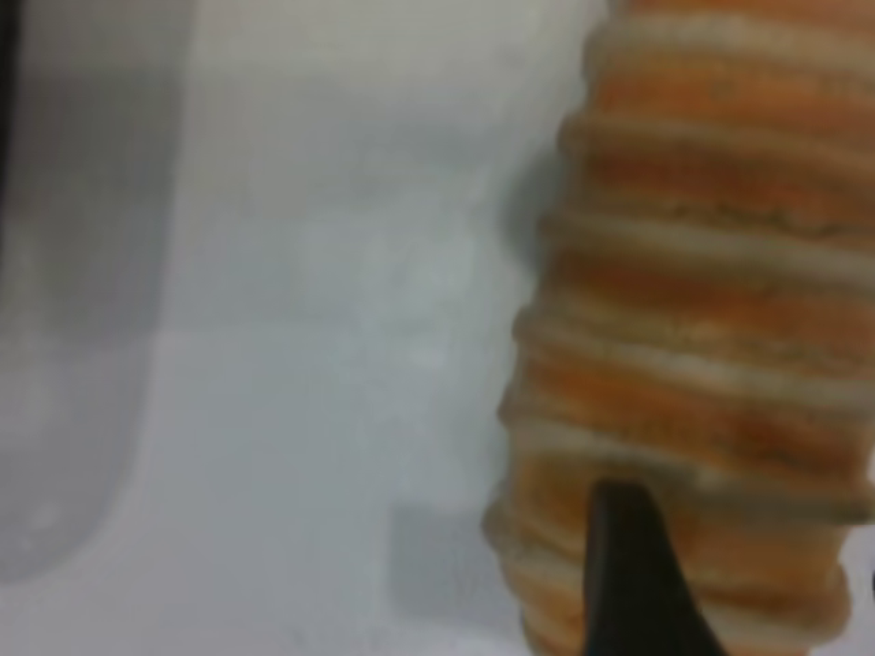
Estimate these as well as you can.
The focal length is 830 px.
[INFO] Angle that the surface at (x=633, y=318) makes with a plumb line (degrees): 66
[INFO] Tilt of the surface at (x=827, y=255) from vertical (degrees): 87
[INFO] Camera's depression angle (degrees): 86
